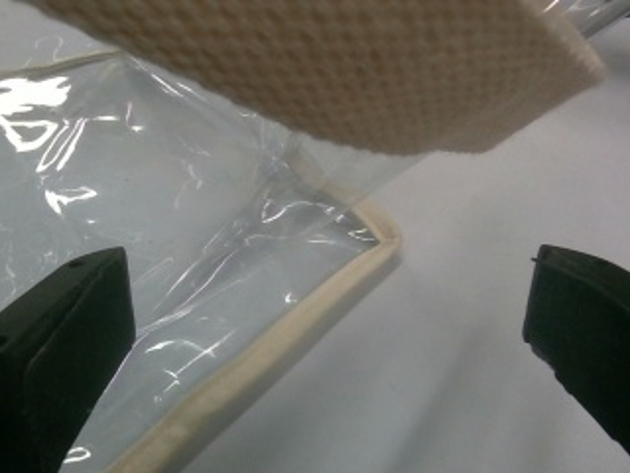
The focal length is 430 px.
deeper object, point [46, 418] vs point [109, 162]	point [109, 162]
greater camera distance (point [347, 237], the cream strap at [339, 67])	point [347, 237]
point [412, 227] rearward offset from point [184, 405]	3.1 inches
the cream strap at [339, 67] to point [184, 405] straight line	4.3 inches
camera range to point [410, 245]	7.6 inches
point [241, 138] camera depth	9.2 inches
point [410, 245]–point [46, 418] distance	6.3 inches
